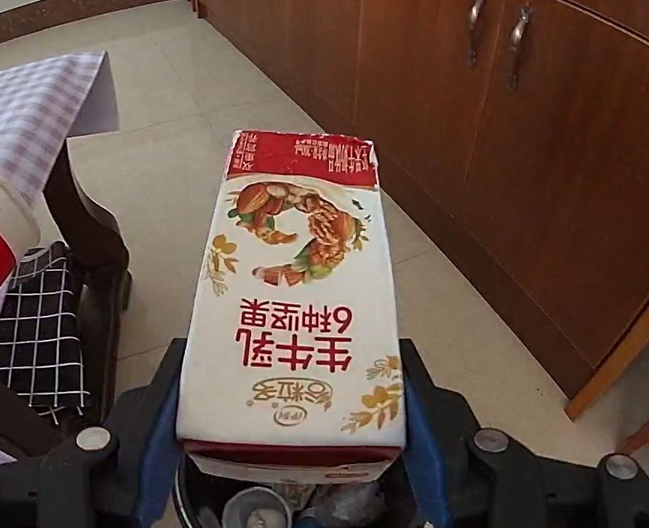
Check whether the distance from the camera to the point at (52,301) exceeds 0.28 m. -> yep
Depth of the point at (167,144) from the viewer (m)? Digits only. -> 1.198
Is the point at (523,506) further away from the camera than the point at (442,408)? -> nope
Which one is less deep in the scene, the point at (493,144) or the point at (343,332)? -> point at (343,332)
